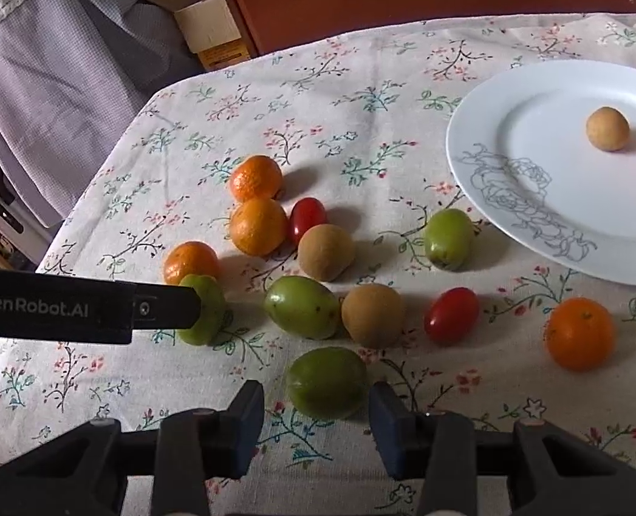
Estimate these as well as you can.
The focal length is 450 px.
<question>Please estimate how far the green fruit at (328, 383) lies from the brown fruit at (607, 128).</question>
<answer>about 8.3 in</answer>
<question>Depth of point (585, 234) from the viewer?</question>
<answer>about 7.6 in</answer>
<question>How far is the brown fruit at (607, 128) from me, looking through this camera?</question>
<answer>about 8.5 in</answer>
